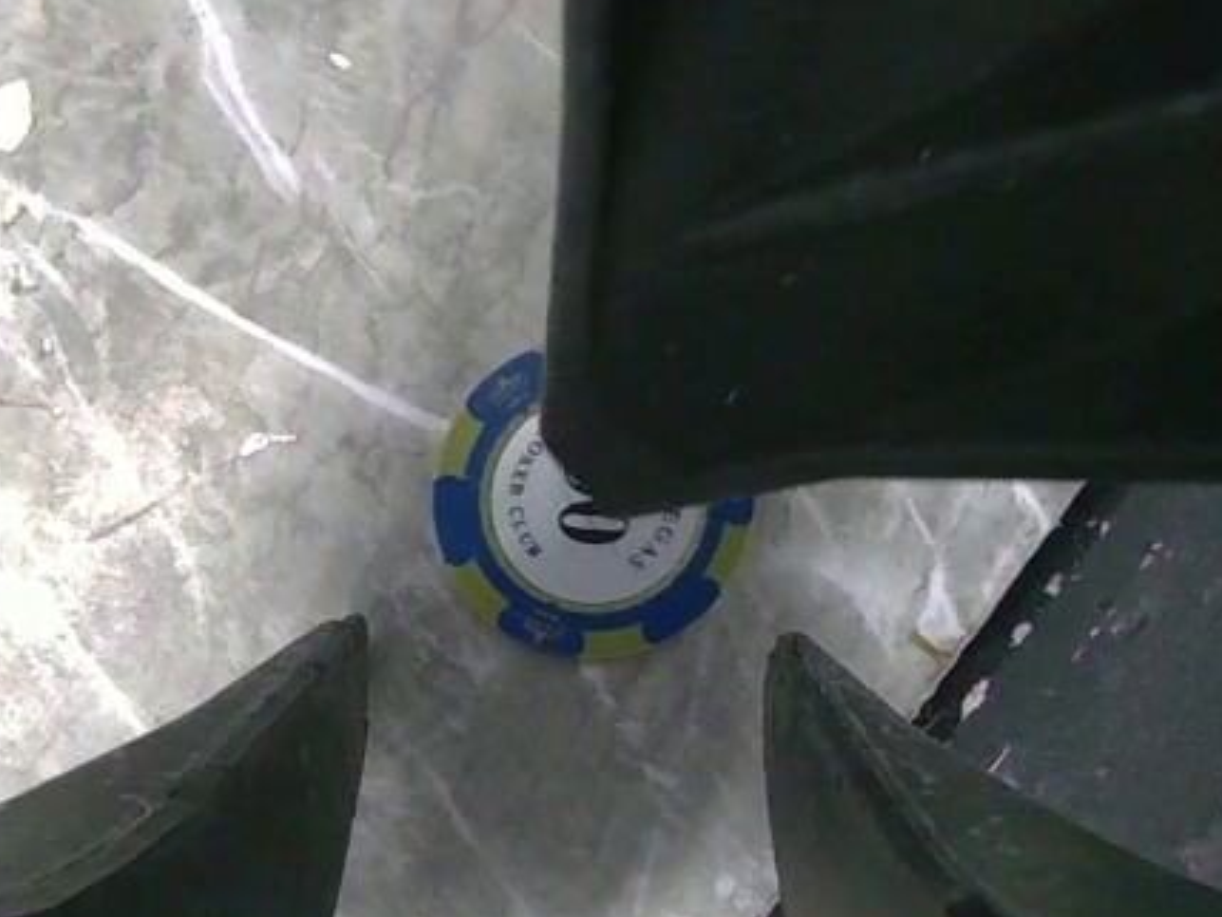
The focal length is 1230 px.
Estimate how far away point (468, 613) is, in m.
0.155
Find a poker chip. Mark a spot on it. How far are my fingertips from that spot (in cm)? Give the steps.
Where the fingertips would meet: at (561, 650), depth ≈ 14.9 cm
Poker chip: at (593, 585), depth ≈ 15.5 cm
Ahead = object depth - fingertip depth = 15.5 - 14.9 = 0.6 cm
Right of the fingertips ≈ 0.4 cm
Down from the fingertips ≈ -0.8 cm
Total distance = √(ahead² + right² + down²) = √(0.6² + 0.4² + (-0.8)²) = 1.1 cm
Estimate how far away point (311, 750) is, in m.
0.112
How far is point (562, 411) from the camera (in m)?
0.110
